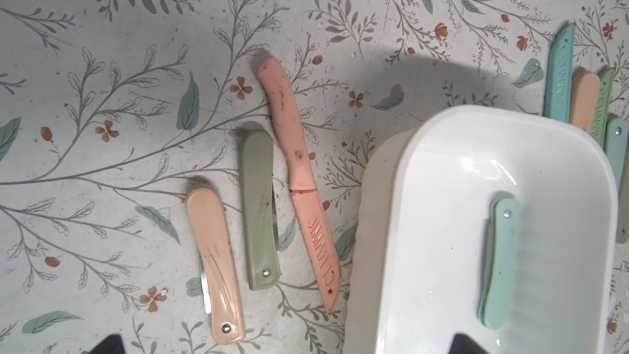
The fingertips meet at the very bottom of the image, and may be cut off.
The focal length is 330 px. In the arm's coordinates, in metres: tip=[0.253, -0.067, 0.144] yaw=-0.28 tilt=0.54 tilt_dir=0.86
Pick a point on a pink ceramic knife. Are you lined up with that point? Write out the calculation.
Pink ceramic knife: pixel (271, 74)
Where the gripper would land: (238, 245)
Error right in the image ≈ 0.020 m
Error up in the image ≈ 0.108 m
Image right, in the arm's axes = (cos(yaw), sin(yaw)) = (cos(-0.28), sin(-0.28)) = (0.961, -0.276)
Image up, in the arm's axes = (-sin(yaw), cos(yaw)) = (0.276, 0.961)
Move = error right × image right + error up × image up = 0.020 × (0.961, -0.276) + 0.108 × (0.276, 0.961) = (0.049, 0.098) m
Target = tip + move = (0.253, -0.067) + (0.049, 0.098) = (0.302, 0.031) m
Distance to move = √(0.049² + 0.098²) = 0.110 m
Lined up (within 0.02 m)? 0.110 ≥ 0.02, so no
